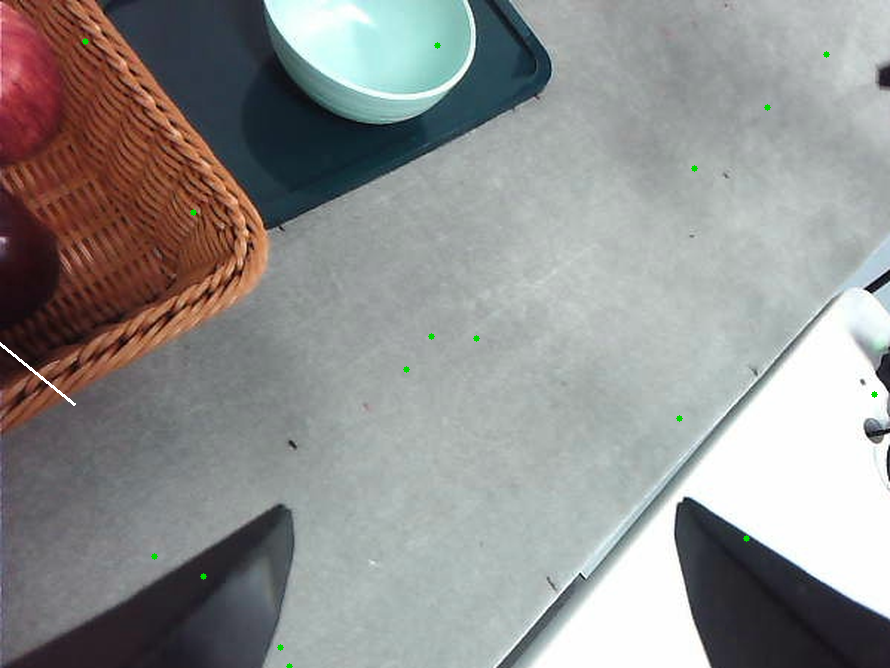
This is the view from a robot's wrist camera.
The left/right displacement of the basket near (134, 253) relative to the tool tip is 17.5 centimeters left.
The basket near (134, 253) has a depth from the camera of 33.5 centimeters.
